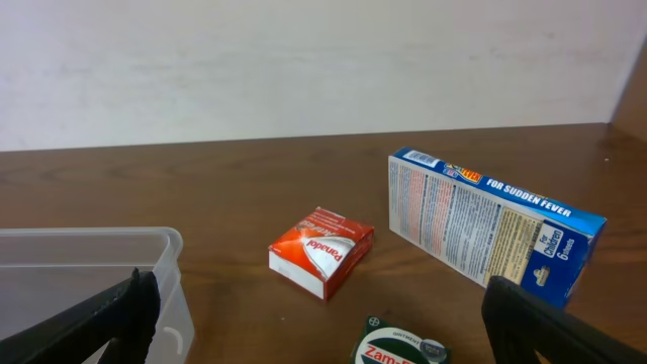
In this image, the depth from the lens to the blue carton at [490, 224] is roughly 26.6 centimetres.
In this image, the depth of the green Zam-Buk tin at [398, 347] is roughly 22.6 centimetres.
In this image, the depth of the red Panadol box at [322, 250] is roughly 30.0 centimetres.
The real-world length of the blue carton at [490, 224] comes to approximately 16.9 centimetres.
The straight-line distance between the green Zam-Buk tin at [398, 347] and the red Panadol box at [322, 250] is 10.4 centimetres.
